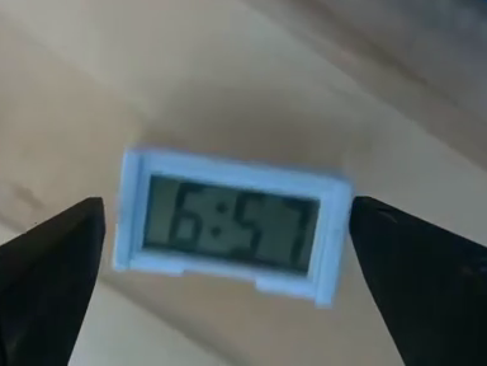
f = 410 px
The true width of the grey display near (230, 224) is 2.0 cm.
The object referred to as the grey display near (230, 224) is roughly 4.5 cm long.
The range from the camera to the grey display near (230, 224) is 11.2 cm.
